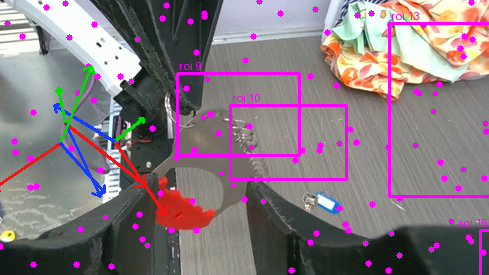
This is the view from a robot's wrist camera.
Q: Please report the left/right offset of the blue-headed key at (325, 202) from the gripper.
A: right 20.5 cm
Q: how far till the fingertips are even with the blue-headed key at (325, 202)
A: 15.9 cm
